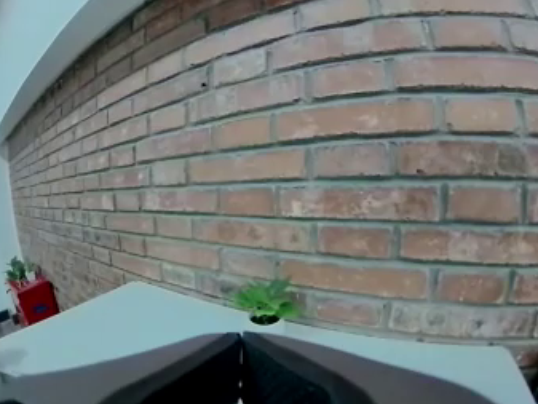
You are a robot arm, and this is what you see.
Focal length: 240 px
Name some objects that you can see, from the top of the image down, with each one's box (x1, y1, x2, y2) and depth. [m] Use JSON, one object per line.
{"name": "green potted plant", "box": [233, 279, 300, 331], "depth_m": 0.338}
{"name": "red box", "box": [14, 279, 59, 326], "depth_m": 1.015}

